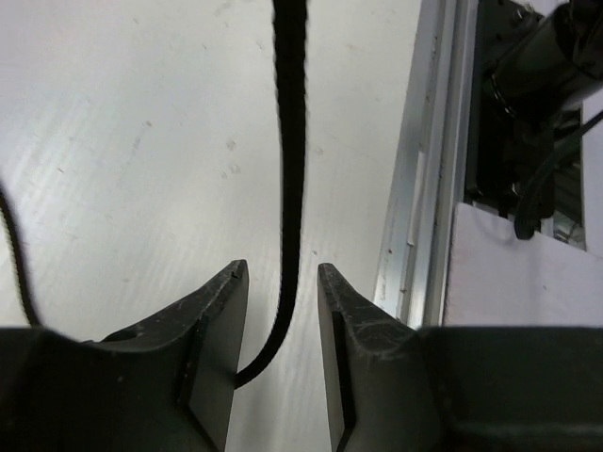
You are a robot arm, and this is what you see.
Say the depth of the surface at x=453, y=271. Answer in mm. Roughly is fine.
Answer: The camera's distance to the surface at x=453, y=271 comes out to 236 mm.
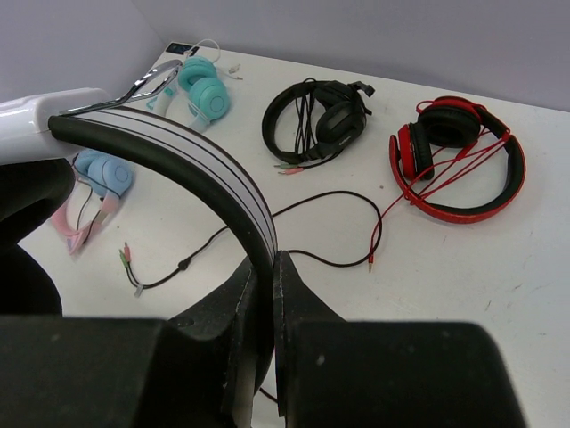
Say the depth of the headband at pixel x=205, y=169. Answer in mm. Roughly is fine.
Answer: The camera's distance to the headband at pixel x=205, y=169 comes out to 101 mm.
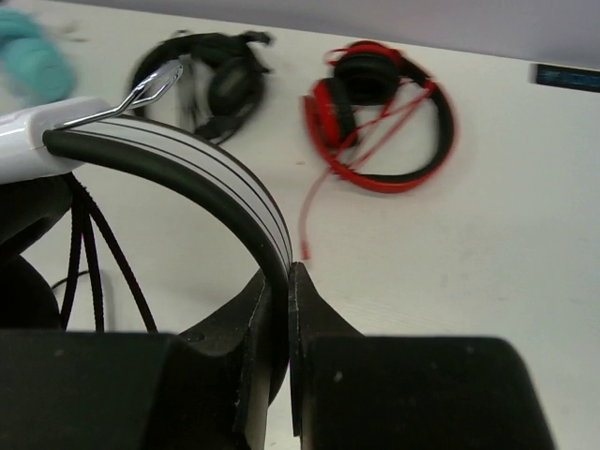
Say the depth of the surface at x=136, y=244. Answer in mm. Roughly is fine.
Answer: The camera's distance to the surface at x=136, y=244 comes out to 476 mm.
